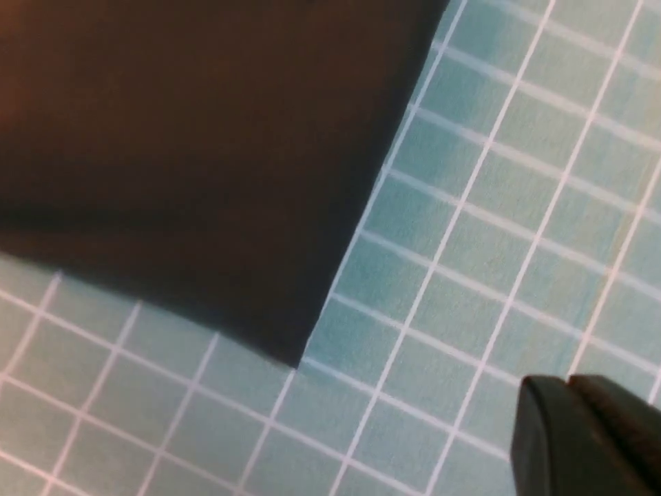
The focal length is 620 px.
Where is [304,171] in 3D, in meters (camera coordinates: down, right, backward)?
(-0.044, -0.015, -0.355)

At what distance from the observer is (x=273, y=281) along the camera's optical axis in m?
0.35

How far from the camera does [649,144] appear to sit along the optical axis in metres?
0.37

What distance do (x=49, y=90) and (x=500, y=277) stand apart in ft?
0.91

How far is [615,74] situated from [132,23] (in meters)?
0.28

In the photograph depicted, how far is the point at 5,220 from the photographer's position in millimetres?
359

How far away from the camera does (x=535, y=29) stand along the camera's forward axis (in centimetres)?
37.7

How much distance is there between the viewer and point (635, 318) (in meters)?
0.36

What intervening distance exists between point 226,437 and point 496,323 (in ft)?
0.54

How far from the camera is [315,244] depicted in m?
0.36

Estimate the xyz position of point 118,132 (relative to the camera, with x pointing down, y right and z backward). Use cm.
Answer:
(-6.6, -12.1, -36.1)

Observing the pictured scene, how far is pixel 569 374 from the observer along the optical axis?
0.35m

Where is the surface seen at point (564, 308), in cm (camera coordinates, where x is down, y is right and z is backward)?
(3.5, 13.5, -35.7)

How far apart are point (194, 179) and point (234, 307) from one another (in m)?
0.08

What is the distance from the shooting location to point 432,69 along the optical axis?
37.3 cm

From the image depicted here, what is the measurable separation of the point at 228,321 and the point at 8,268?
128mm

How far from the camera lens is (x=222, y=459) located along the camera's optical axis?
1.136 ft

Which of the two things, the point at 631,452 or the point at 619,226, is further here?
the point at 619,226

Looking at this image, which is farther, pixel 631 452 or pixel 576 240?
pixel 576 240

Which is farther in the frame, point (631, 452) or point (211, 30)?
point (211, 30)

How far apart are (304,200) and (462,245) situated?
95mm
